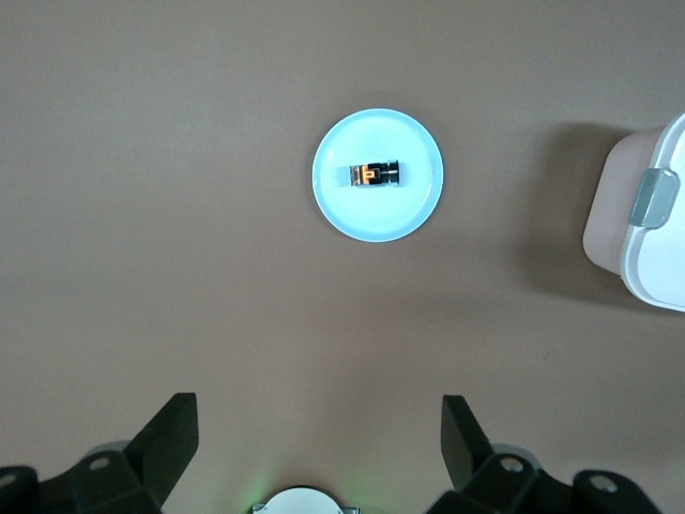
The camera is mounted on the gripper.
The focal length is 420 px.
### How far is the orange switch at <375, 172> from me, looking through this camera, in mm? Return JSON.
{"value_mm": 573}

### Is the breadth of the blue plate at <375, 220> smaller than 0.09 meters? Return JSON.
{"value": false}

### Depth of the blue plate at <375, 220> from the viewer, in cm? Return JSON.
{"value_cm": 61}

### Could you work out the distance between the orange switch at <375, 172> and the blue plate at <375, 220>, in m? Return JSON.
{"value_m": 0.07}

